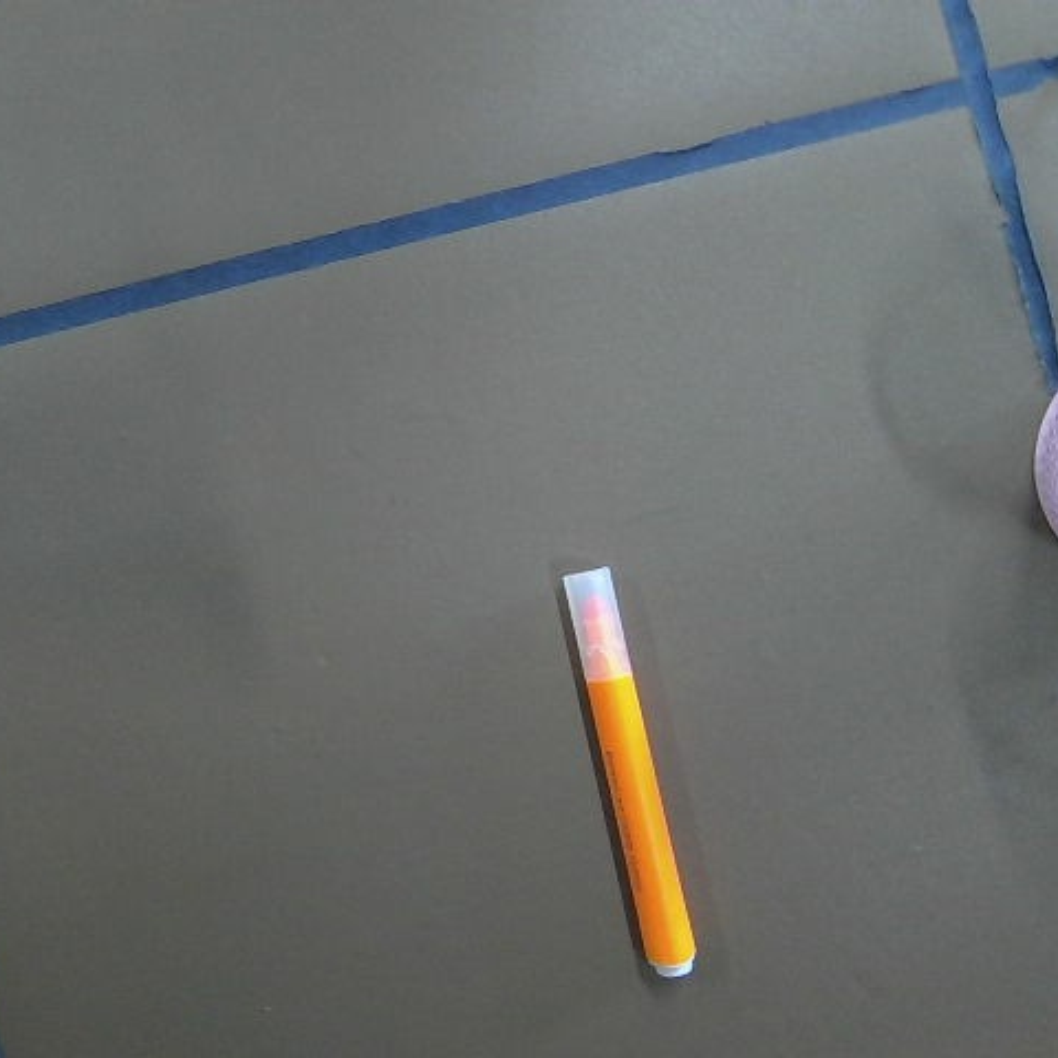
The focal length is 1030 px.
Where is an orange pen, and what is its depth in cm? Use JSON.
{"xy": [642, 827], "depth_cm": 33.1}
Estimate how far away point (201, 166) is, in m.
0.354
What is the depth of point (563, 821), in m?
0.340
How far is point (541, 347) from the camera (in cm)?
34.7
